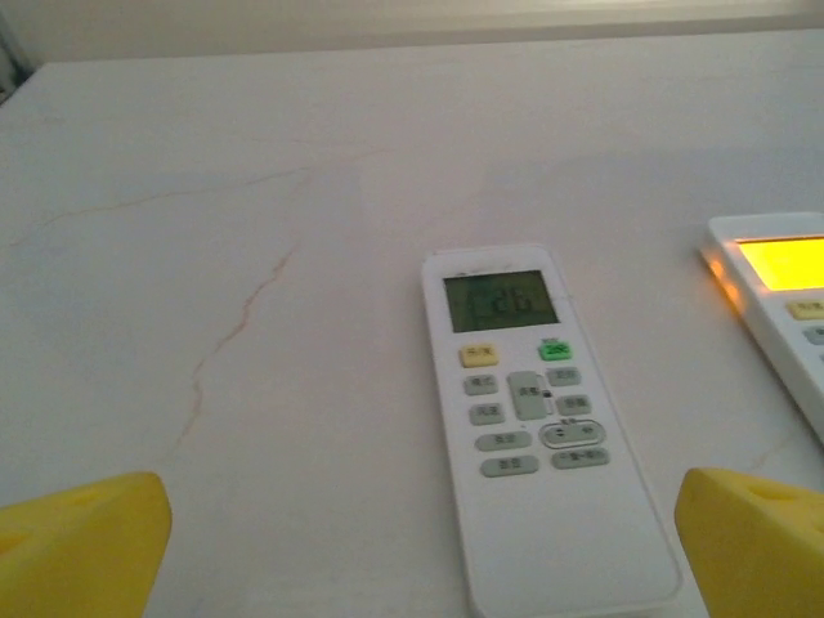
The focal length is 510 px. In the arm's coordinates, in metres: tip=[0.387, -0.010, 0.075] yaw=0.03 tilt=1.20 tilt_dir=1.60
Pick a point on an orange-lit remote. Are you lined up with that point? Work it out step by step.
Orange-lit remote: pixel (786, 310)
Going straight down, the gripper lands at: (423, 587)
Gap right in the image ≈ 0.134 m
Gap up in the image ≈ 0.086 m
Image right, in the arm's axes = (cos(yaw), sin(yaw)) = (cos(0.03), sin(0.03)) = (1.000, 0.030)
Image up, in the arm's axes = (-sin(yaw), cos(yaw)) = (-0.030, 1.000)
Move = gap right × image right + gap up × image up = 0.134 × (1.000, 0.030) + 0.086 × (-0.030, 1.000) = (0.131, 0.090) m
Goal = tip + move = (0.387, -0.010) + (0.131, 0.090) = (0.518, 0.080) m
Distance to move = √(0.131² + 0.090²) = 0.159 m
Lined up (within 0.02 m)? 0.159 ≥ 0.02, so no
